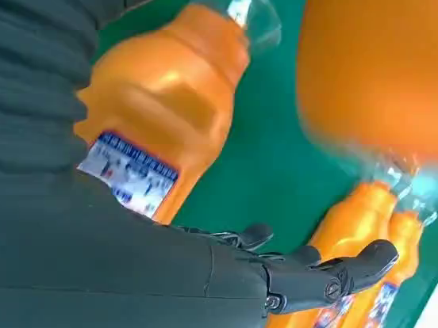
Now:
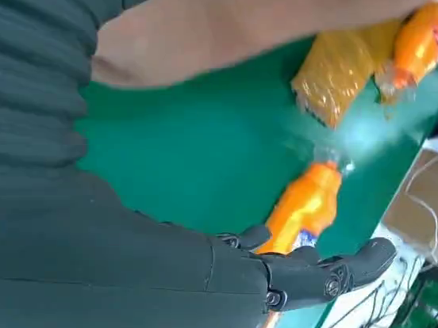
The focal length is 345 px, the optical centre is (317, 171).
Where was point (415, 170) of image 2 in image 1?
out of view
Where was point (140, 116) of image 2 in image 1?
[254, 170]
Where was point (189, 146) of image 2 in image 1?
[289, 198]
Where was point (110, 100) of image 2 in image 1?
[232, 156]
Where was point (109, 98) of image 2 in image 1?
[231, 154]
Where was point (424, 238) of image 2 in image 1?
out of view
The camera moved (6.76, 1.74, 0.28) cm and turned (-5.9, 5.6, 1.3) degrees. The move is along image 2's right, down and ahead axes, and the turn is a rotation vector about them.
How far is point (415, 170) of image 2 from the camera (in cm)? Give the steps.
In image 1: out of view, so can't triangulate
Depth by eye ≈ 85.4 cm
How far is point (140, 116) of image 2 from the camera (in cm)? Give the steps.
In image 1: (254, 170)
Lens distortion: small
Corrected for the turn = (254, 170) rotated by (5.9, -5.6, -1.3) degrees = (218, 136)
Parallax in x = 218 - 140 = 78 px
Pixels from centre = 218 - 317 = -99 px
Depth = (focal length × move right - pixels from centre × move ahead) / parallax = (345 × 6.76 - (-99) × 0.28) / 78 = (2332.2 - (-27.72)) / 78 = 2359.92 / 78 = 30.3 cm
